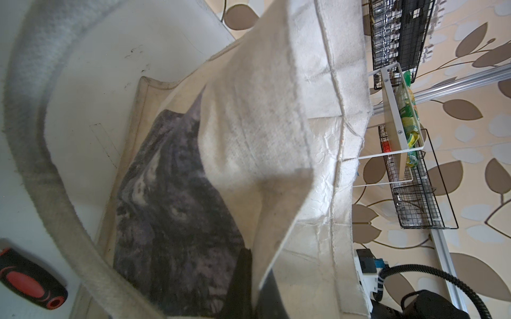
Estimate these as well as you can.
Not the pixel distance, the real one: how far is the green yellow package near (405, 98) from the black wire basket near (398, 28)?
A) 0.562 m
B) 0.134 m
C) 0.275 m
B)
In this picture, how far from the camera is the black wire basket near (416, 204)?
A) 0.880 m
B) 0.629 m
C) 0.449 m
B)
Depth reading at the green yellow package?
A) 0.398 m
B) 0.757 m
A)
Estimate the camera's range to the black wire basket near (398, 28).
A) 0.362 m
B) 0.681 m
A)
